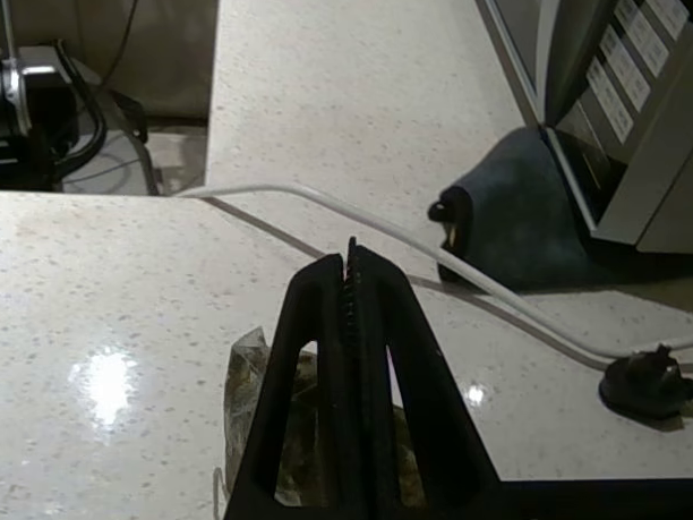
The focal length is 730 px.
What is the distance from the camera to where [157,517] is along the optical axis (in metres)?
0.309

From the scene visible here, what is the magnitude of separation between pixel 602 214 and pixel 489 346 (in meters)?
0.096

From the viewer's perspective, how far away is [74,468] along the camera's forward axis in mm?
318

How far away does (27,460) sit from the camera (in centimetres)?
31.7

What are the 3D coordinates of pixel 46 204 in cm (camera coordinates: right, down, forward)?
(-18.4, -3.4, 43.5)

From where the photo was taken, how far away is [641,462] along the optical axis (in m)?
0.363

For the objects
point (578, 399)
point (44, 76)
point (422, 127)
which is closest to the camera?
point (578, 399)

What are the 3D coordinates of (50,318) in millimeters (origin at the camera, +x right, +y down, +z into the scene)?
(-158, 31, 374)

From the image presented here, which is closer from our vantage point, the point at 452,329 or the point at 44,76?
the point at 452,329

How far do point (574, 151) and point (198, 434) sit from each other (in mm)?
285

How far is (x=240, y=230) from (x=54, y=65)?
127.5 cm

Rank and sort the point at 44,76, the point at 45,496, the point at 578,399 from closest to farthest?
1. the point at 45,496
2. the point at 578,399
3. the point at 44,76

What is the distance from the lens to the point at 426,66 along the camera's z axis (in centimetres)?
59.5

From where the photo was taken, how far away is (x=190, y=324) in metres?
0.383

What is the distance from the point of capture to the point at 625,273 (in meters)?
0.443

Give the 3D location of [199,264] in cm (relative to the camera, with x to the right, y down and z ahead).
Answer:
(-8.5, 0.3, 41.4)

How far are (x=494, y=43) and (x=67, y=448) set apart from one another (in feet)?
1.569

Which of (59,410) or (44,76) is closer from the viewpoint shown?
(59,410)

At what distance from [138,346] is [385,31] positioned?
0.375 meters

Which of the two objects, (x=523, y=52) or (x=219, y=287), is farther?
(x=523, y=52)

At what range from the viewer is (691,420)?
38.4cm

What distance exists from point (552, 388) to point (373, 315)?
0.300 meters

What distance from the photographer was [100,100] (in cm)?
149.5
